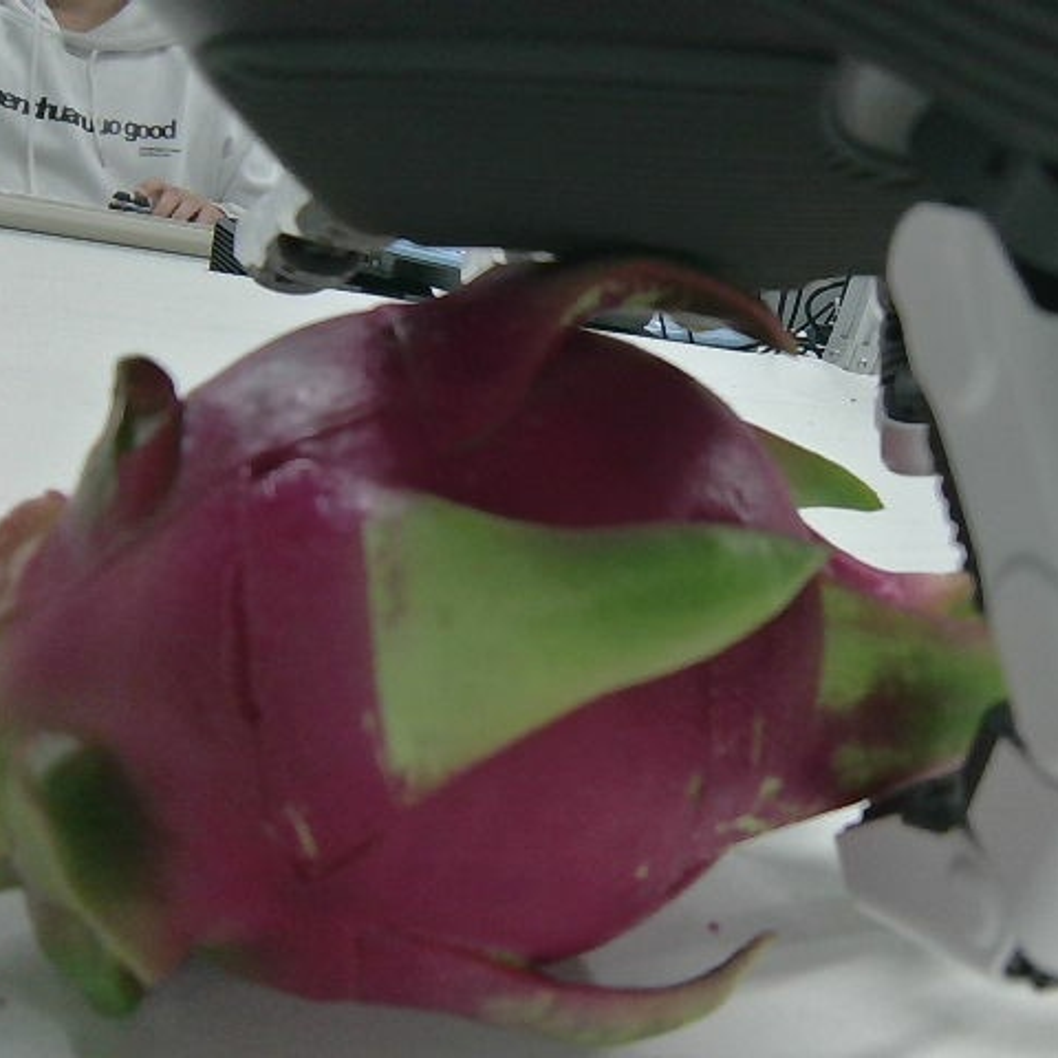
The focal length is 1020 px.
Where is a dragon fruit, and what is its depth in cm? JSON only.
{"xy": [415, 644], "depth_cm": 10.4}
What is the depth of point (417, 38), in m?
0.082
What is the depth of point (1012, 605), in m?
0.086
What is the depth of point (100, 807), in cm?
10.8
